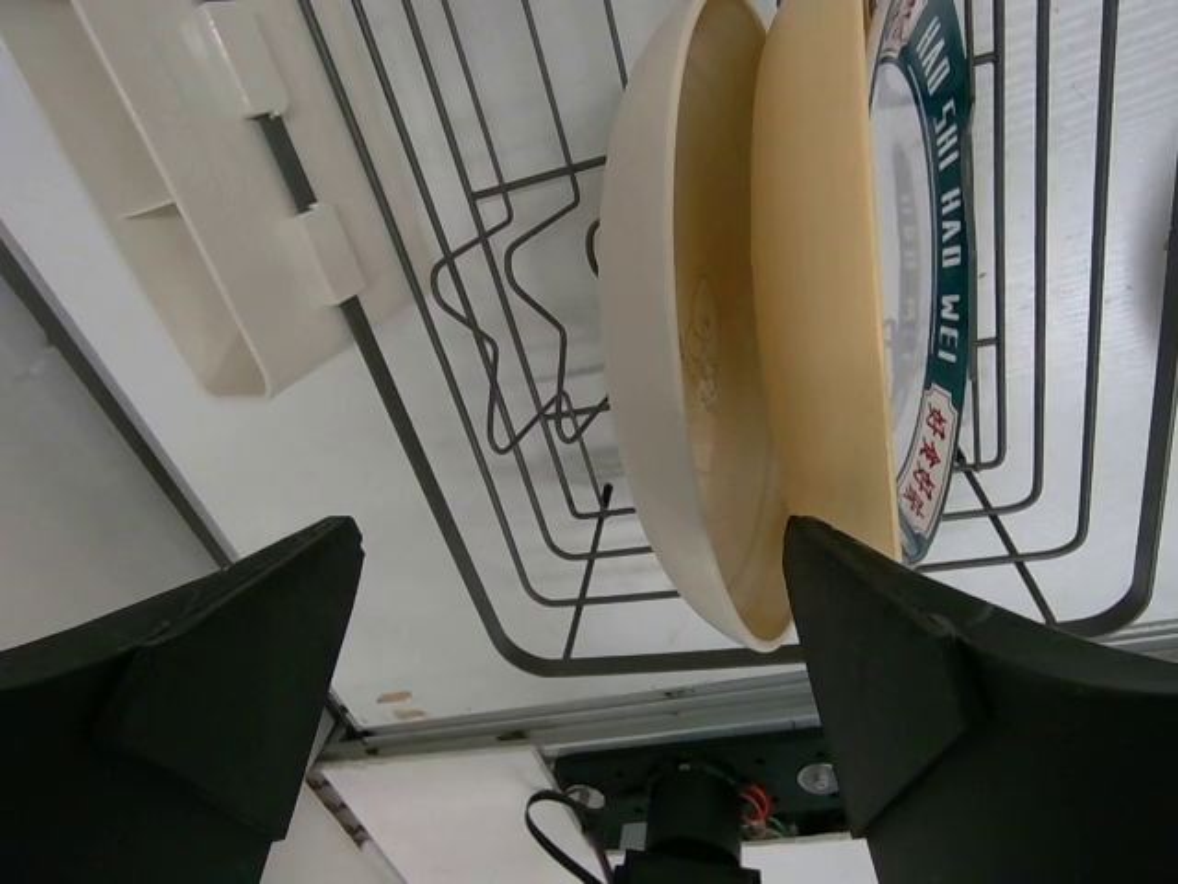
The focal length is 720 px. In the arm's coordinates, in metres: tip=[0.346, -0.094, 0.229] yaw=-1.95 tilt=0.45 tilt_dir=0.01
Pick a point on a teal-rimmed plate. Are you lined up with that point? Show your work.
Teal-rimmed plate: at (930, 277)
Where the gripper would land: (664, 279)
Gap right in the image ≈ 0.108 m
Gap up in the image ≈ 0.014 m
Image right, in the arm's axes = (cos(yaw), sin(yaw)) = (cos(-1.95), sin(-1.95)) = (-0.370, -0.929)
Image up, in the arm's axes = (-sin(yaw), cos(yaw)) = (0.929, -0.370)
Move = gap right * image right + gap up * image up = 0.108 * (-0.370, -0.929) + 0.014 * (0.929, -0.370) = (-0.027, -0.106) m
Goal = tip + move = (0.346, -0.094) + (-0.027, -0.106) = (0.319, -0.200) m
Length of the move = sqrt((-0.027)^2 + (-0.106)^2) = 0.109 m
Lined up (within 0.02 m)? 0.109 >= 0.02, so no
